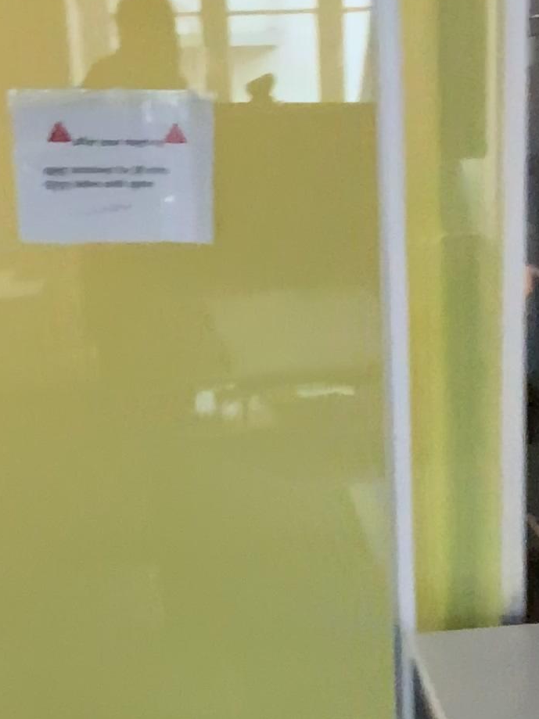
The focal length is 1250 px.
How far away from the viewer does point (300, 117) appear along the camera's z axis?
1.90 metres

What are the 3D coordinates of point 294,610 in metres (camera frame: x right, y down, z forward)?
(0.04, 0.42, 2.10)

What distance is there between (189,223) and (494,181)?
481 mm

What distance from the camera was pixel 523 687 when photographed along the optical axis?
5.94 feet

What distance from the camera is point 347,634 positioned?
2.12m

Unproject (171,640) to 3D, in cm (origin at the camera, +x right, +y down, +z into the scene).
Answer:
(-16, 46, 209)

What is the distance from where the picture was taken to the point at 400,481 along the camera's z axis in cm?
201

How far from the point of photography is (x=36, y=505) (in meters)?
2.02

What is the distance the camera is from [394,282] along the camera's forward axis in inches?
75.5

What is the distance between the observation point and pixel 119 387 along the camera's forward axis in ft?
6.50

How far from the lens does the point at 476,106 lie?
1.93 m

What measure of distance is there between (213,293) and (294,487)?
0.35 meters

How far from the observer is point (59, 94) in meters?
1.86

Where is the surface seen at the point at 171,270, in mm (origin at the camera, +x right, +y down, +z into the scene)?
(-150, -137, 1941)
